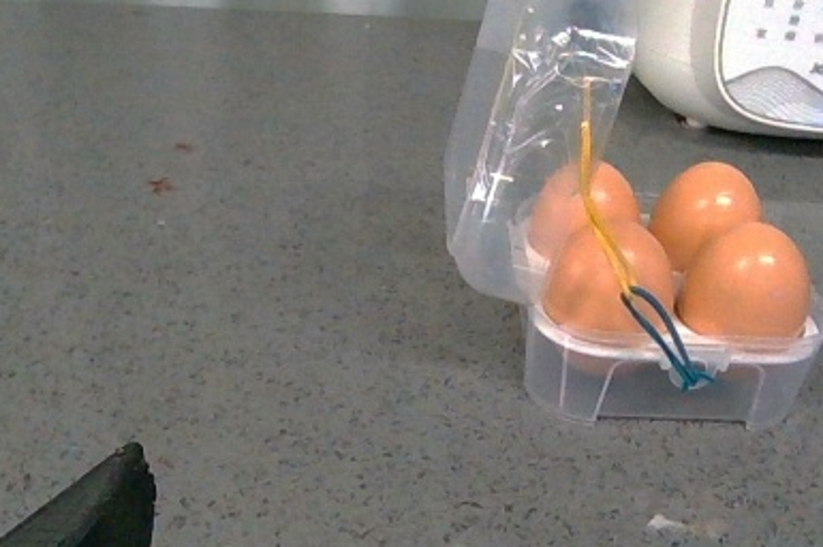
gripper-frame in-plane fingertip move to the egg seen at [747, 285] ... right by 3.6 in, then down by 2.4 in
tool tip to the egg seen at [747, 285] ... 7.5 in
